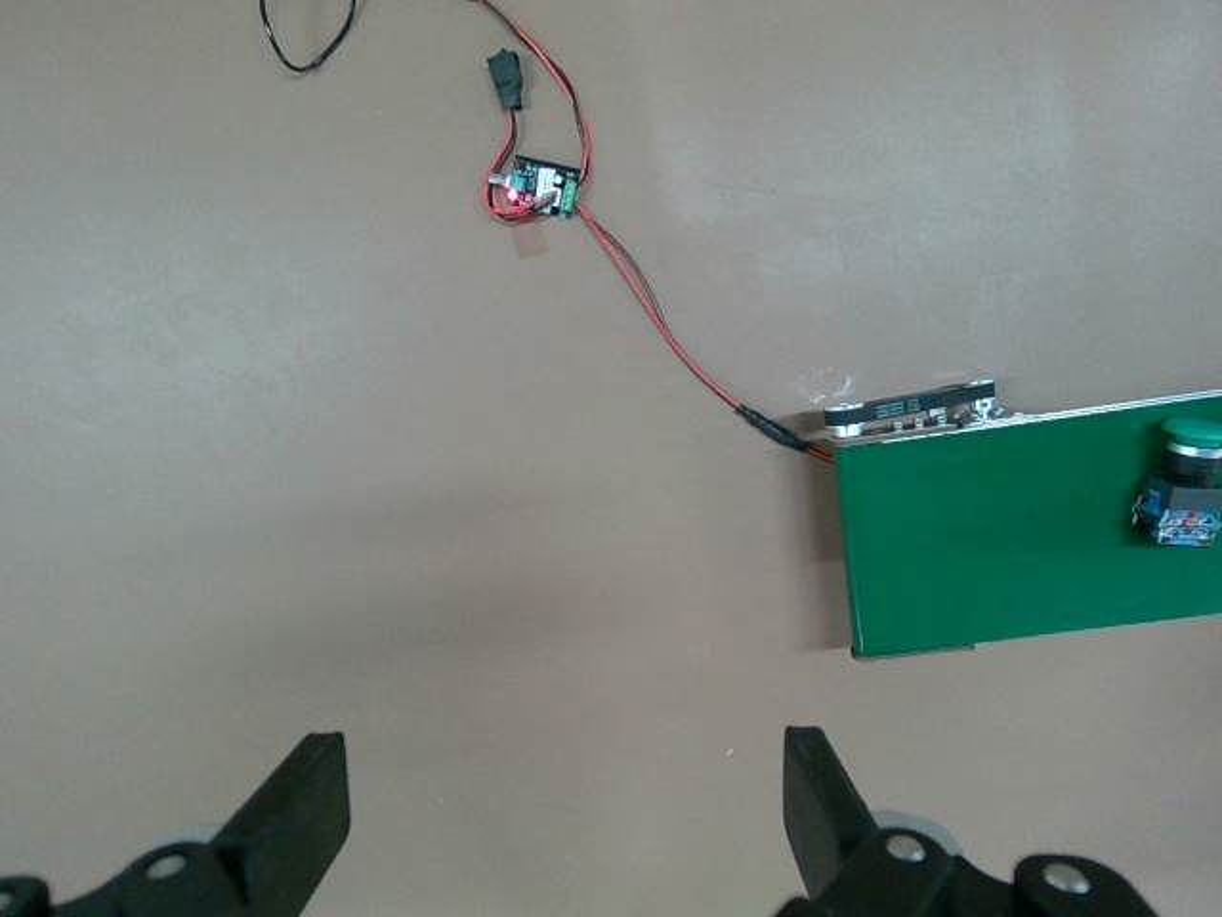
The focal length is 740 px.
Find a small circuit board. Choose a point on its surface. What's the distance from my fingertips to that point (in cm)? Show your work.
Where the fingertips would meet: pixel (570, 746), depth ≈ 16.4 cm
Small circuit board: pixel (541, 186), depth ≈ 53.0 cm
Forward = object depth − fingertip depth = 53.0 − 16.4 = 36.6 cm
Right of the fingertips ≈ -4.4 cm
Down from the fingertips ≈ -26.4 cm
Straight-line distance = √(forward² + right² + down²) = √(36.6² + (-4.4)² + (-26.4)²) = 45.3 cm
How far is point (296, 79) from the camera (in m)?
0.540
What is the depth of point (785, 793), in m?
0.148
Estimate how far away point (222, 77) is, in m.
0.543
